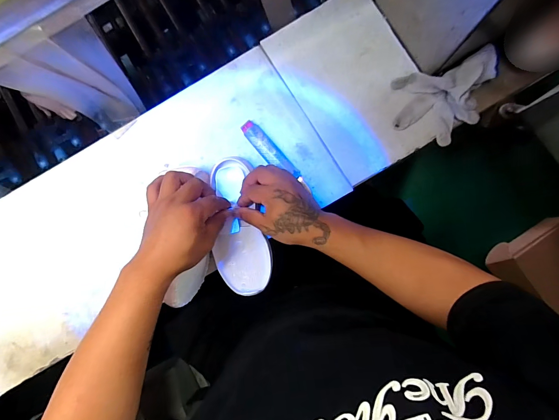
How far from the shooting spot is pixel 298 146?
1.602ft

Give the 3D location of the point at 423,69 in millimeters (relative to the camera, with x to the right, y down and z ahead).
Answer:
(234, -228, 479)

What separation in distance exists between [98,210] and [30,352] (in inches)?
10.12

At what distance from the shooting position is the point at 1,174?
1.848ft

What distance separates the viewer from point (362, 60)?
0.500 meters

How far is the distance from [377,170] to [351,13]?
27.4 cm

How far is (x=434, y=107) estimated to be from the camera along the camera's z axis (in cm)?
47.3

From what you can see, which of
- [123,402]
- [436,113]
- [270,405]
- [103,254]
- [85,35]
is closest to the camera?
[270,405]

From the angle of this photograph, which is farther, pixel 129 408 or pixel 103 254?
pixel 103 254

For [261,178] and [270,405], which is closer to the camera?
[270,405]

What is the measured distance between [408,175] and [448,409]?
102.1 cm

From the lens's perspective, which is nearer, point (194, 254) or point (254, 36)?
point (194, 254)

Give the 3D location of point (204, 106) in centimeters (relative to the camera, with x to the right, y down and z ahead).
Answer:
(-12.8, -17.6, 50.3)

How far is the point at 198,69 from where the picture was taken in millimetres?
558

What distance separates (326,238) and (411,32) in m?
0.352

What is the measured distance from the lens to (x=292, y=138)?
0.491 meters

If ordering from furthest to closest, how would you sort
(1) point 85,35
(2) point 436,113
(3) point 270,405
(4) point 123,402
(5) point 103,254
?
1. (5) point 103,254
2. (2) point 436,113
3. (1) point 85,35
4. (4) point 123,402
5. (3) point 270,405

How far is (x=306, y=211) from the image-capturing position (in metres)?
0.404

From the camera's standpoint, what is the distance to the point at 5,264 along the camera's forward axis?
51.5 cm

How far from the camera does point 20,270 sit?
513 millimetres

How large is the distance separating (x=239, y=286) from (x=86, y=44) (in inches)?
14.94

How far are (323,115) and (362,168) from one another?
11.0 cm

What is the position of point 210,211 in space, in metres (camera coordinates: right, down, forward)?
(-0.089, 0.002, 0.384)
